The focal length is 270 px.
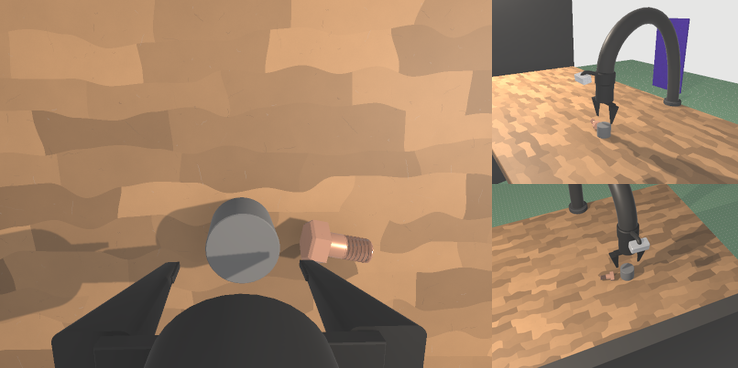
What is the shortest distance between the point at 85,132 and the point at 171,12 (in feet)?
0.378

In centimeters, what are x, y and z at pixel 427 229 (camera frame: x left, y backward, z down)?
(-15.8, -24.1, 3.9)

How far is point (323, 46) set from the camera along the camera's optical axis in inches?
8.07

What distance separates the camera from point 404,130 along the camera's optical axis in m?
0.222

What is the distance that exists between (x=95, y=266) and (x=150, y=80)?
0.544 ft

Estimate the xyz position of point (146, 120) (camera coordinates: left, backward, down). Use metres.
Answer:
(0.080, -0.212, -0.051)

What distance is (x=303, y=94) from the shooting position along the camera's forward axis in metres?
0.212

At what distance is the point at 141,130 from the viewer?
0.699 feet

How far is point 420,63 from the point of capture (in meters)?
0.210

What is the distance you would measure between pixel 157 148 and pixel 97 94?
6.2cm

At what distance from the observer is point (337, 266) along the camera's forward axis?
246 millimetres

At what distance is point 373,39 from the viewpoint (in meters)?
0.205

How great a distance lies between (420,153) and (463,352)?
0.200m

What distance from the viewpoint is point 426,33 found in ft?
0.675

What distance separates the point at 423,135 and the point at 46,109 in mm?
302

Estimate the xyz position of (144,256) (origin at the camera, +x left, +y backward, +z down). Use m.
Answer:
(0.088, -0.237, 0.062)

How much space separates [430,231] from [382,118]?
110 mm

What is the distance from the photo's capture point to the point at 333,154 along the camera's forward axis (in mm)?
224
